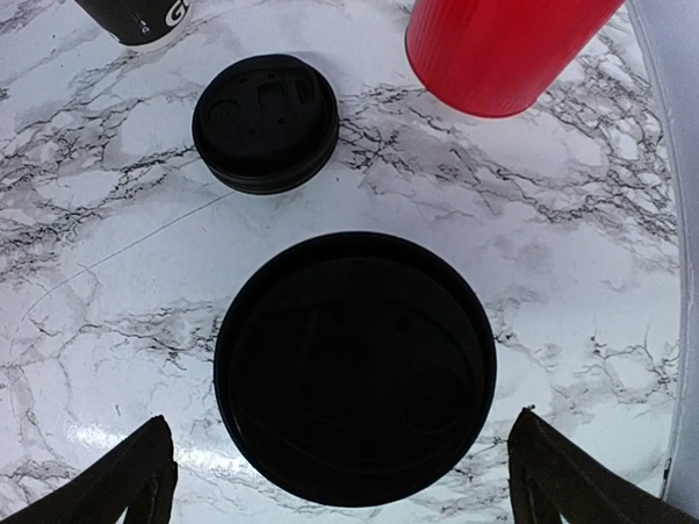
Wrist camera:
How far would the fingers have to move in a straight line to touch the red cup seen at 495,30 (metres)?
Looks like 0.183 metres.
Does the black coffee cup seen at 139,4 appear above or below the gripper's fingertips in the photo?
In the photo, the black coffee cup seen at 139,4 is above the gripper's fingertips.
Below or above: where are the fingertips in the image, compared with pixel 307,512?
In the image, the fingertips are above pixel 307,512.
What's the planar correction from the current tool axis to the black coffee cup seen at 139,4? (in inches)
Move 4.8 inches to the left and 5.3 inches up.
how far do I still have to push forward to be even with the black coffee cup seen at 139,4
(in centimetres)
18.2 centimetres more.
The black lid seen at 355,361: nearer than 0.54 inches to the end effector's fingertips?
Nope.
